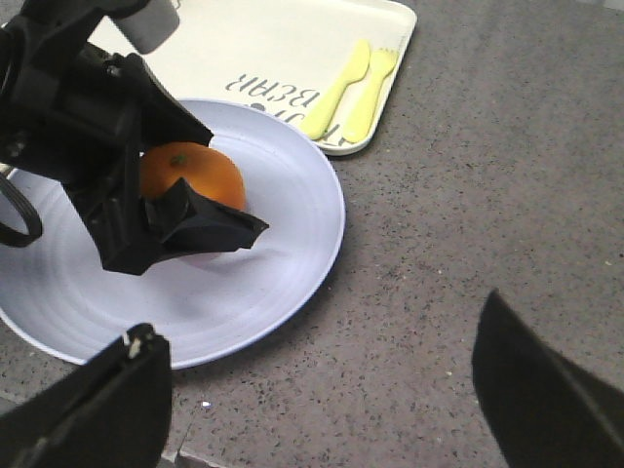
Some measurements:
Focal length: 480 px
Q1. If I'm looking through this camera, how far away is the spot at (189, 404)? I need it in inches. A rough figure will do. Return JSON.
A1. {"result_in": 10}

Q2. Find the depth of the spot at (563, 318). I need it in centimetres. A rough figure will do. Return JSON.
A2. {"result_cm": 31}

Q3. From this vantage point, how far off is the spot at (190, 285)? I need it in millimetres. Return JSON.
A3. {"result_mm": 311}

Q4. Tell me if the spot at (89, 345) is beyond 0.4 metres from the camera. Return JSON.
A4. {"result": false}

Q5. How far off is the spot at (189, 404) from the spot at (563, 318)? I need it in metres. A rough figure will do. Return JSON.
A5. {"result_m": 0.24}

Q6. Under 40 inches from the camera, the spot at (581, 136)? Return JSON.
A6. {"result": true}

